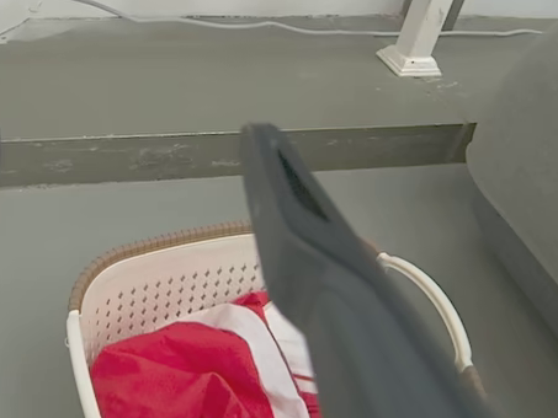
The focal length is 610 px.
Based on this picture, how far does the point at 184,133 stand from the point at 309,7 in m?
0.46

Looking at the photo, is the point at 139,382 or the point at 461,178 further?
the point at 461,178

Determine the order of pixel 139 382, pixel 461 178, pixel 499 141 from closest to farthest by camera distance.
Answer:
pixel 139 382
pixel 499 141
pixel 461 178

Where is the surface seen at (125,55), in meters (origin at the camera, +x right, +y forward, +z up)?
(-0.221, 0.869, 0.227)

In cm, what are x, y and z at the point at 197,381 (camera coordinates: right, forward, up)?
(-6.4, 49.8, -13.4)

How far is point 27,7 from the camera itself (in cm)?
91.4

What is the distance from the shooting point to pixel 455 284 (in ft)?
2.56

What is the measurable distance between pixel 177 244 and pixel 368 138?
0.41 m

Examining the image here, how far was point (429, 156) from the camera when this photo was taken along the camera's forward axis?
934 mm

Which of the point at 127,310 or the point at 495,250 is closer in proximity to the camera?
the point at 127,310

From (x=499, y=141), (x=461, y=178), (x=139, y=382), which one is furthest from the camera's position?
(x=461, y=178)

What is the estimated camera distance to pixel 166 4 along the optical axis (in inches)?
39.06

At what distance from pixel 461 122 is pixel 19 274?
2.049ft

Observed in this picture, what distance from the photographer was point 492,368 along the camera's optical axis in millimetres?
706

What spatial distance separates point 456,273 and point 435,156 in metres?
0.21

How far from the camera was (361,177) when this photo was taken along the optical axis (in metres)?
0.89

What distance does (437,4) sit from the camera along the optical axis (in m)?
0.93

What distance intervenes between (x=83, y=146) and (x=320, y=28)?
20.31 inches

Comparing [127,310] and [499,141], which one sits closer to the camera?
[127,310]

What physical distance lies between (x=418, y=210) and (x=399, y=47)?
28.5cm

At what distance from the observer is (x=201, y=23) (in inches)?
38.77

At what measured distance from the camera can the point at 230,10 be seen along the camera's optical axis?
3.447ft

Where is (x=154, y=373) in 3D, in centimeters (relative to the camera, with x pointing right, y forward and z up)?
(-9.9, 50.4, -13.3)
